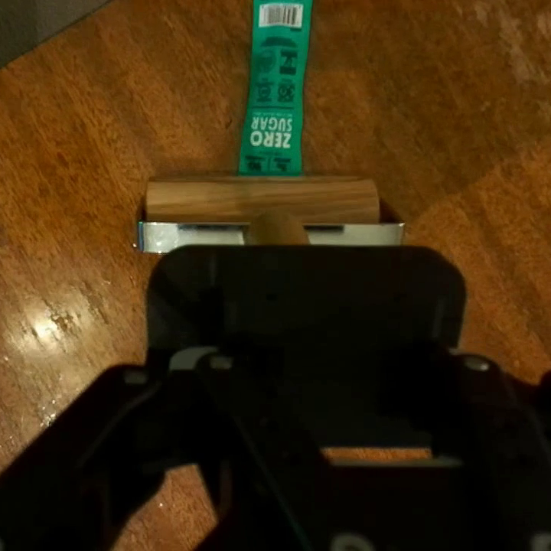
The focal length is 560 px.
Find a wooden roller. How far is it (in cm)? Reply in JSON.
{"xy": [281, 205], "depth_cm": 24.4}
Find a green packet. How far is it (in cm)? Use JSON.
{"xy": [270, 155], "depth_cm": 30.0}
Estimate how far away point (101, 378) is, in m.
0.118
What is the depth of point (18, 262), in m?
0.313
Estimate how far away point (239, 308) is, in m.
0.142
